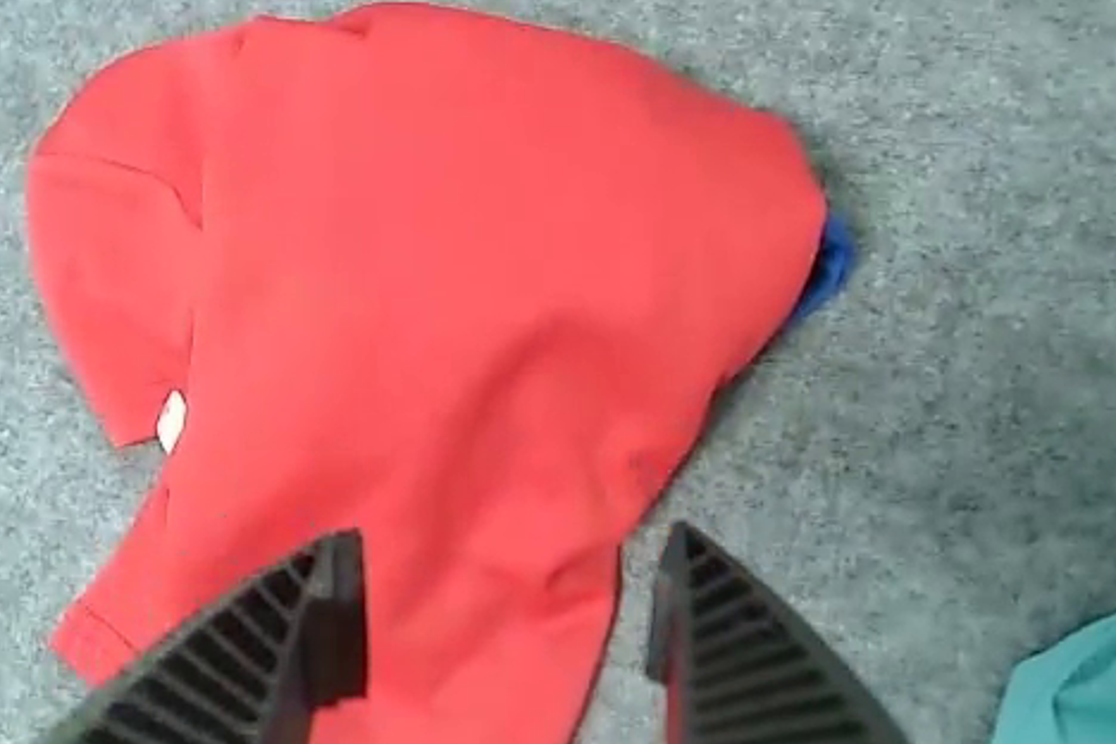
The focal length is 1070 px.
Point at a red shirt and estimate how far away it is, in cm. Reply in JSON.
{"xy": [432, 327], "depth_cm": 26.1}
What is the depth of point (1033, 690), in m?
0.265
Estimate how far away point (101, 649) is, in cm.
31.9
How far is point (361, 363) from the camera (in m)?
0.263
